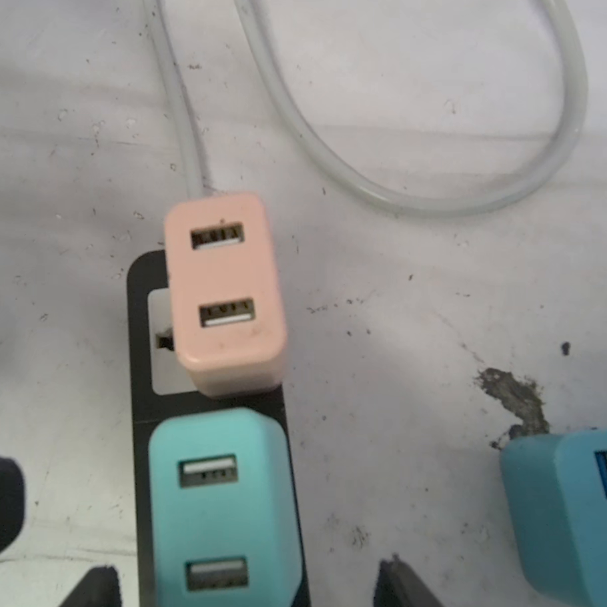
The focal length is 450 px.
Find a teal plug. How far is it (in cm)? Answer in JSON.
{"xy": [224, 526], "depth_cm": 8.9}
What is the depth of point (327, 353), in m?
0.18
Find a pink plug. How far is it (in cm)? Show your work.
Position in the image: (224, 289)
Edges: (170, 303), (279, 286)
Size in pixels = sqrt((279 - 170)^2 + (303 - 286)^2) = 110 px
Real size: about 2.5 cm
Depth = focal length * real size / size in pixels = 450 * 2.5 / 110 = 10.2 cm
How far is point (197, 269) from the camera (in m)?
0.10
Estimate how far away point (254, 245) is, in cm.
10.6
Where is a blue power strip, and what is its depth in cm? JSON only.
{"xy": [565, 497], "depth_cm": 13.0}
